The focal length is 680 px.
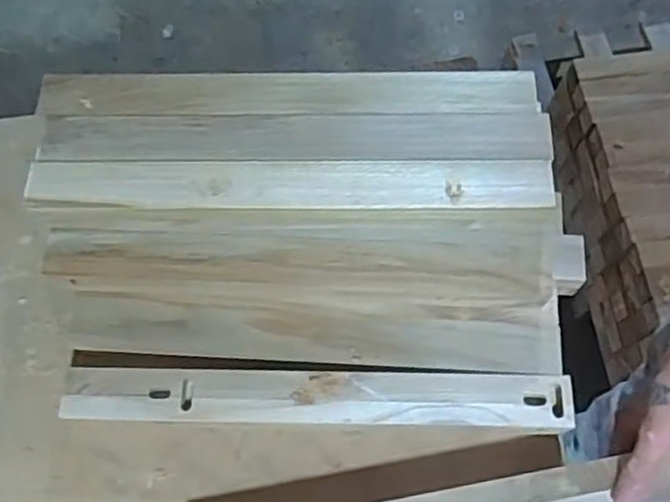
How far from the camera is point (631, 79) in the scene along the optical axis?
45.95 inches

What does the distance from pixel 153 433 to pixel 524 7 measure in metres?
1.404

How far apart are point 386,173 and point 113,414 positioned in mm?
325

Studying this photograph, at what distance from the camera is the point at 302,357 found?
24.80 inches

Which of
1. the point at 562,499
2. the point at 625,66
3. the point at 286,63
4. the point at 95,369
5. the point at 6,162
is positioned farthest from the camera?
the point at 286,63

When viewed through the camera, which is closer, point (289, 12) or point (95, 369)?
point (95, 369)

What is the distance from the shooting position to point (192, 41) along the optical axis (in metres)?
1.713

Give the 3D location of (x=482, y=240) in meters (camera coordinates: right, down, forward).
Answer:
(0.131, -0.009, 0.606)

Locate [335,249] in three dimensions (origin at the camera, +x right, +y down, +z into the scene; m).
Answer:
(0.000, -0.001, 0.611)

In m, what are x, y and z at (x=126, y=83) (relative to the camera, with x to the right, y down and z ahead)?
(-0.195, -0.157, 0.641)

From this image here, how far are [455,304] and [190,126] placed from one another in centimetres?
29.0

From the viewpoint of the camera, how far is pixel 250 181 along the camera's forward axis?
1.951 ft

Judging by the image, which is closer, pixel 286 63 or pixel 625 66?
pixel 625 66

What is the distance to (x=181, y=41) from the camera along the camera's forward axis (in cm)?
171.2

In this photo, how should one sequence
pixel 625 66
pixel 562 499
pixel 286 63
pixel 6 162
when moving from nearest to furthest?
pixel 562 499 → pixel 6 162 → pixel 625 66 → pixel 286 63

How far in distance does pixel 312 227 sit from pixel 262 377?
142 mm

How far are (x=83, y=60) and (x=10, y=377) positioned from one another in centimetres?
126.2

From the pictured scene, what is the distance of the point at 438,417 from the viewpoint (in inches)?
23.55

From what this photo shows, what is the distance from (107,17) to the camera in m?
1.706

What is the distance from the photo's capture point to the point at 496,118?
60.2 cm

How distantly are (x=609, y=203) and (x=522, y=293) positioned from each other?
0.597 meters

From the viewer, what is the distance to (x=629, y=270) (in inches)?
42.66

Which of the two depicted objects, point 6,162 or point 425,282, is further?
point 6,162
